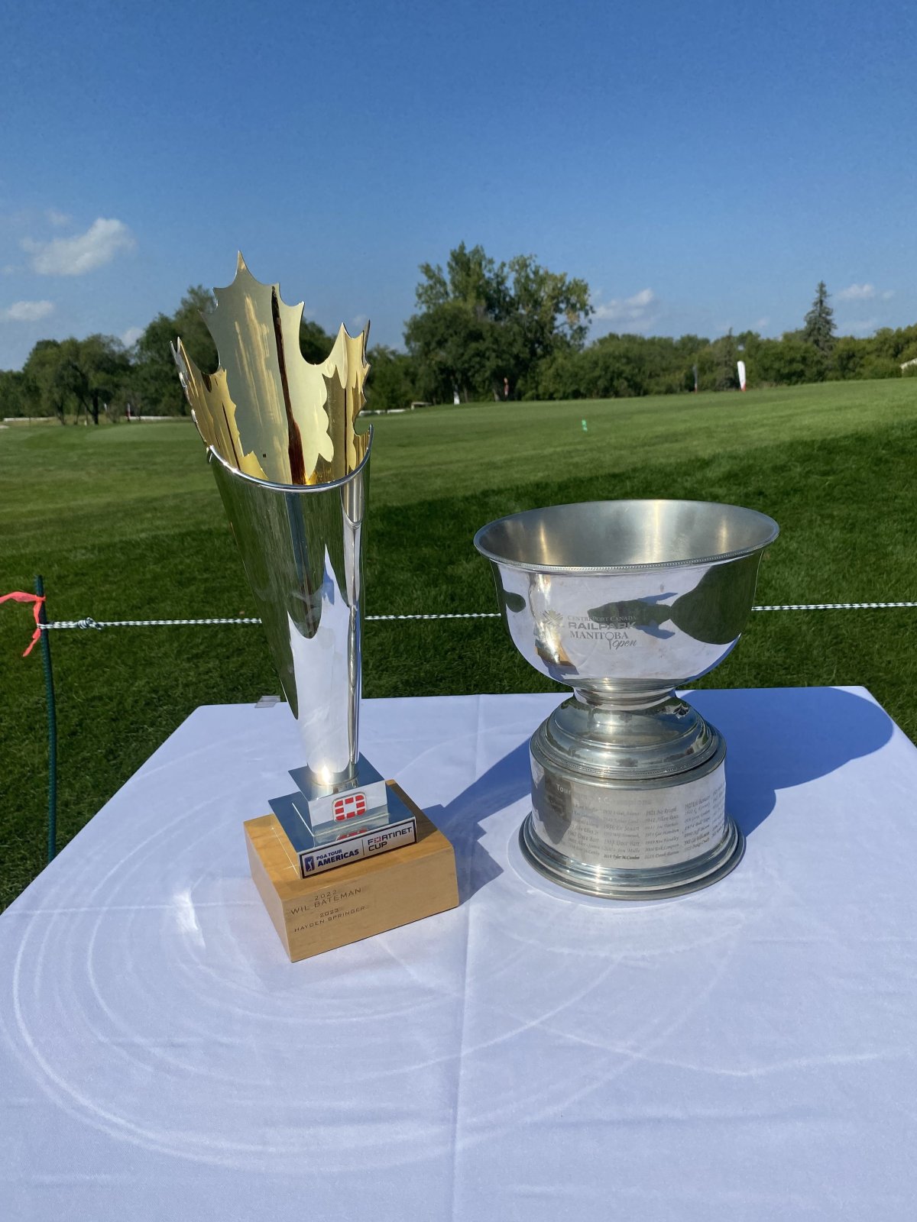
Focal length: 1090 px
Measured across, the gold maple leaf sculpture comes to 15cm.
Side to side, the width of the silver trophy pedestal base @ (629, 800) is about 18cm.
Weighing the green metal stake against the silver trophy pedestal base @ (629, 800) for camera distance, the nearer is the silver trophy pedestal base.
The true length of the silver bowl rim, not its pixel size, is 23cm.
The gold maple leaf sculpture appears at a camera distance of 85cm.
